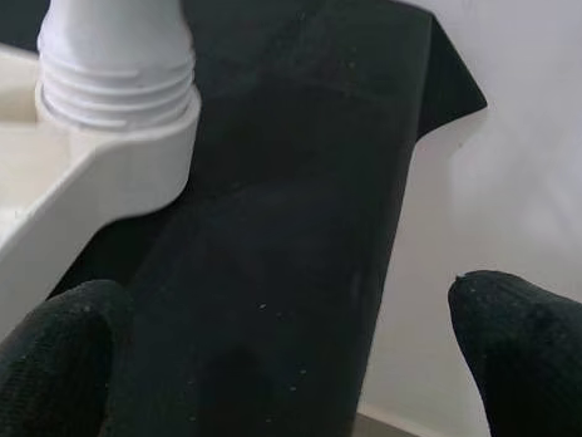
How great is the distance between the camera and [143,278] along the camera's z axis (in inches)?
8.52

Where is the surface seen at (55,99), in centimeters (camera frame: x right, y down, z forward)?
(-9.4, -4.7, 20.0)

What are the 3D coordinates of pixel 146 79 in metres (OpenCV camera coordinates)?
(-0.057, -0.054, 0.199)

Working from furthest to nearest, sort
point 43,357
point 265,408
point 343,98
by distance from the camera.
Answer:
point 343,98, point 265,408, point 43,357

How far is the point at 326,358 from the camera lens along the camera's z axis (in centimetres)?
20.8

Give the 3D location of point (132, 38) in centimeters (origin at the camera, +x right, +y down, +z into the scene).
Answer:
(-5.9, -6.7, 19.0)

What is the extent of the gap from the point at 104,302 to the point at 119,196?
0.147 m

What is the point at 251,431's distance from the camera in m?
0.180

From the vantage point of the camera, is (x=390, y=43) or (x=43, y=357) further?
(x=390, y=43)

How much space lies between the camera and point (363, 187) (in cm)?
29.0

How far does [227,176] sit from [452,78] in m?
0.274

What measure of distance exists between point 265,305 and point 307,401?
0.045 metres

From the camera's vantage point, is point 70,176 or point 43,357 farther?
point 70,176

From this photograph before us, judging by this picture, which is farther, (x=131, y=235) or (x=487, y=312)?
(x=131, y=235)

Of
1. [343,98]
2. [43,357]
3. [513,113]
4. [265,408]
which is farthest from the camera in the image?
[513,113]

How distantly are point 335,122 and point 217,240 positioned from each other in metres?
0.135

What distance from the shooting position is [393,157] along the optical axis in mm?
318

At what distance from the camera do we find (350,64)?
0.396 metres

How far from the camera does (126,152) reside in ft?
0.684

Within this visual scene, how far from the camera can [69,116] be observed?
201 mm

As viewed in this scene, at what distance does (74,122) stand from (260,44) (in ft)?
0.729

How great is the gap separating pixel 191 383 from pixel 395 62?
0.316 meters

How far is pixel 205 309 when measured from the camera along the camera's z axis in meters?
0.212
